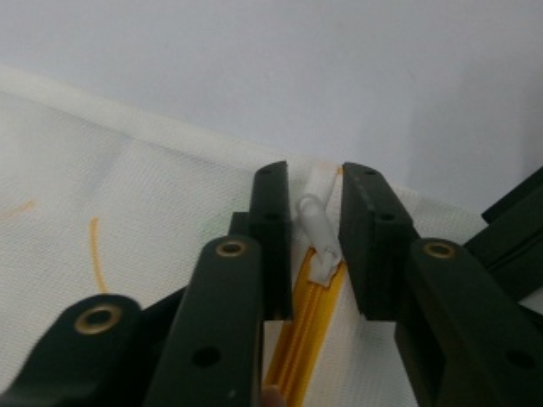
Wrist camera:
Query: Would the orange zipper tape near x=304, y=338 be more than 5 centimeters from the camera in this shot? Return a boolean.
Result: true
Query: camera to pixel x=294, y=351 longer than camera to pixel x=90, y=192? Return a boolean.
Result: false
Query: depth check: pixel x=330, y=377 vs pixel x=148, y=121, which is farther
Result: pixel x=148, y=121
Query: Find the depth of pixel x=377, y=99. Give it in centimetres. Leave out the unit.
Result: 13.5
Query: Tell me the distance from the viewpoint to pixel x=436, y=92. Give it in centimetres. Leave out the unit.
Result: 13.6
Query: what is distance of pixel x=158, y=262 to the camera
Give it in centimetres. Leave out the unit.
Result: 10.8
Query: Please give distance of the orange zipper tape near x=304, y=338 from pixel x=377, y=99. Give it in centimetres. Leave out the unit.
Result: 8.9
